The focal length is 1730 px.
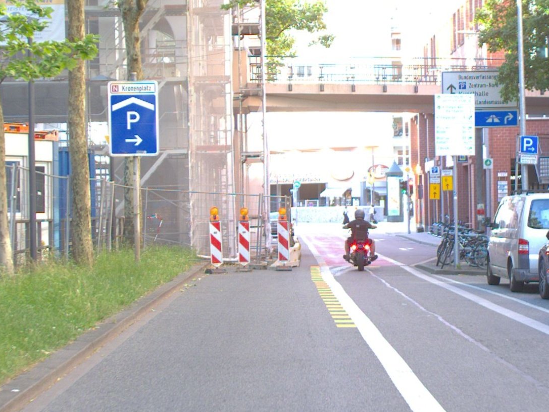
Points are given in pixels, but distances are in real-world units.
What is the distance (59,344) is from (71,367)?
1456mm

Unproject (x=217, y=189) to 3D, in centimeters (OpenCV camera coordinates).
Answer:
(-160, -45, 4873)

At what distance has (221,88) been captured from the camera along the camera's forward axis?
48.9m

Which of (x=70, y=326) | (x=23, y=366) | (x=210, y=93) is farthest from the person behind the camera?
(x=210, y=93)

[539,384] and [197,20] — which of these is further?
[197,20]

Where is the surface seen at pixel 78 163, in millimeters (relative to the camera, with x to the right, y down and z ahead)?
(-4451, -967, 39246)

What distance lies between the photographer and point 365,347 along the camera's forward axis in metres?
19.6

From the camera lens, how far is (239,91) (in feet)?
163

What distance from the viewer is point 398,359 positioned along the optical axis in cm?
1805

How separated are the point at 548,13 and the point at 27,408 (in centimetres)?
3384

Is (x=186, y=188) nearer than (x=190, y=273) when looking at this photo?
No

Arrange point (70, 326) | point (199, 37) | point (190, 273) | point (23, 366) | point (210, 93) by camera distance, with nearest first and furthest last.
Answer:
point (23, 366)
point (70, 326)
point (190, 273)
point (210, 93)
point (199, 37)

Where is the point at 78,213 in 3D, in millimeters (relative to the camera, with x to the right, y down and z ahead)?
(-4444, 163, 39221)

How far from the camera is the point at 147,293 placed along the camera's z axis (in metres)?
26.6

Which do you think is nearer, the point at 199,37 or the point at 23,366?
the point at 23,366

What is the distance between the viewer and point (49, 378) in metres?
14.7

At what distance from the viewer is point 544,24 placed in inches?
1684

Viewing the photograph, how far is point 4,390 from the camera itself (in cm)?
1343

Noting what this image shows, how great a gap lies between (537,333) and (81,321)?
5951 millimetres

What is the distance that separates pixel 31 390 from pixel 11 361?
61 centimetres

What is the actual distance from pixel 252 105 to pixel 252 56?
163 cm

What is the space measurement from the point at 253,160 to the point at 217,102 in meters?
10.9

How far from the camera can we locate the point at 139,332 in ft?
70.8
